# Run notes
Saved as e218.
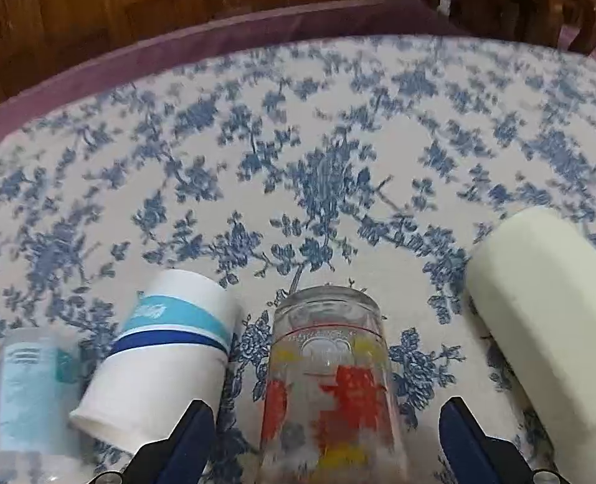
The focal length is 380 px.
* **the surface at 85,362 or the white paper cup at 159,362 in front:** the white paper cup at 159,362
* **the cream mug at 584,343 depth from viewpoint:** 121 millimeters
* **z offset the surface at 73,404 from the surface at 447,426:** 70 millimeters
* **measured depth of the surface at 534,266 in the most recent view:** 151 millimeters
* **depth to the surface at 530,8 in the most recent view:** 538 millimeters
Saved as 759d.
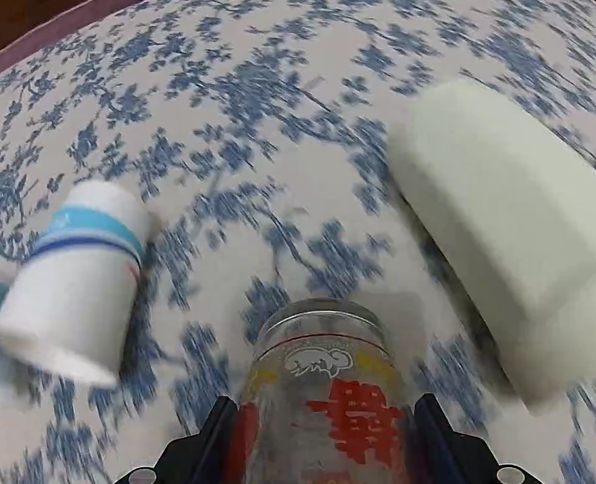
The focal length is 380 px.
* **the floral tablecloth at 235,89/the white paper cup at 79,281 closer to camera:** the white paper cup
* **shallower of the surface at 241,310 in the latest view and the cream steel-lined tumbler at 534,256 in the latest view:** the cream steel-lined tumbler at 534,256 in the latest view
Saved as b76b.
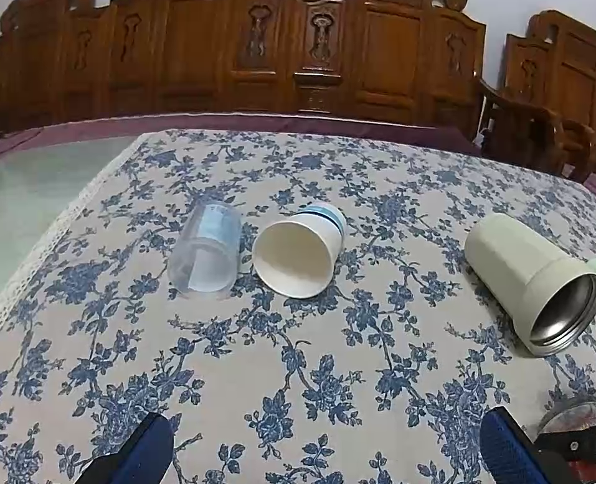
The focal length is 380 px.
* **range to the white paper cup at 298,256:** 319 millimeters
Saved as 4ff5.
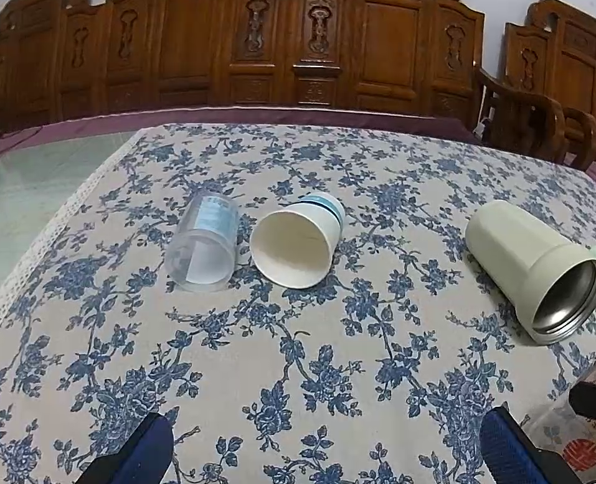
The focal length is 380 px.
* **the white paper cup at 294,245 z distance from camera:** 316 millimeters
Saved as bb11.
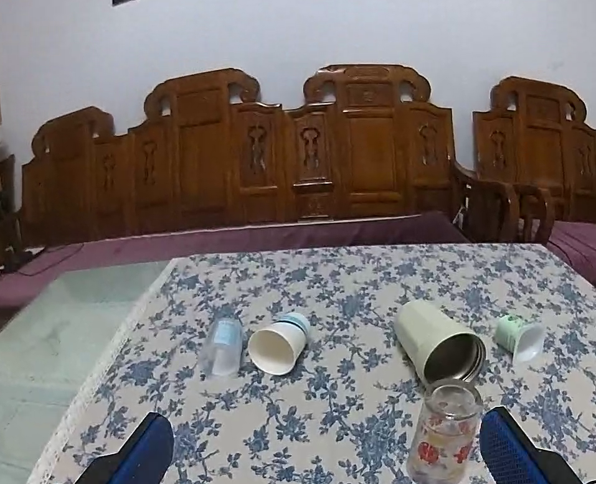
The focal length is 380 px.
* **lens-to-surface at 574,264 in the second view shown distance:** 97 millimeters
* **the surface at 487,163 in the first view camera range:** 294 millimeters
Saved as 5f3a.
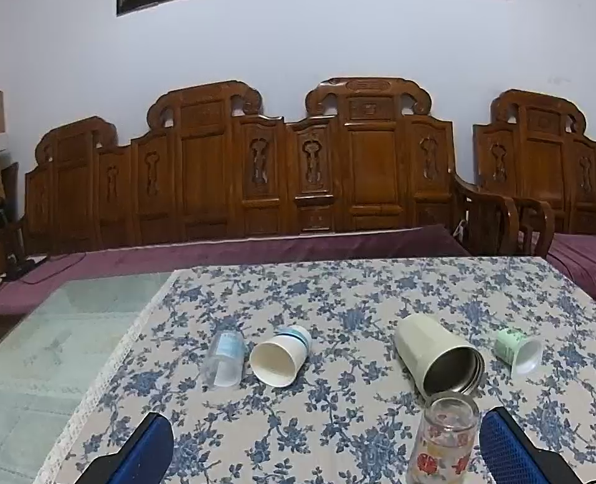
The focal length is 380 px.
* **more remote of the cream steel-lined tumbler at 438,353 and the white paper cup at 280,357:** the white paper cup
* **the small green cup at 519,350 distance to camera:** 463 millimeters
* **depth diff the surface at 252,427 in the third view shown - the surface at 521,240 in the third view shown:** -84 millimeters
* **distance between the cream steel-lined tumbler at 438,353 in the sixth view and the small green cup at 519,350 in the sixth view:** 156 millimeters
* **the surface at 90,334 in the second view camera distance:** 136 millimeters
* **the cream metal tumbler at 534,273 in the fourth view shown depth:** 260 millimeters
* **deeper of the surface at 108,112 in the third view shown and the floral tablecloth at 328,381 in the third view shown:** the surface at 108,112 in the third view shown
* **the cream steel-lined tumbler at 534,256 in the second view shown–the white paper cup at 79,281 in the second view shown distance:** 172 millimeters
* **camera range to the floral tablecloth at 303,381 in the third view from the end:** 248 millimeters
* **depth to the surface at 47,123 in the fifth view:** 1614 millimeters
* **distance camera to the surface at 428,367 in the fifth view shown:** 456 millimeters
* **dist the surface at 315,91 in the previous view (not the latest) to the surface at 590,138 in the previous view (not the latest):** 1316 millimeters
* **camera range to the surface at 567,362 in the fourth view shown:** 263 millimeters
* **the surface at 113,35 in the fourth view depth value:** 1203 millimeters
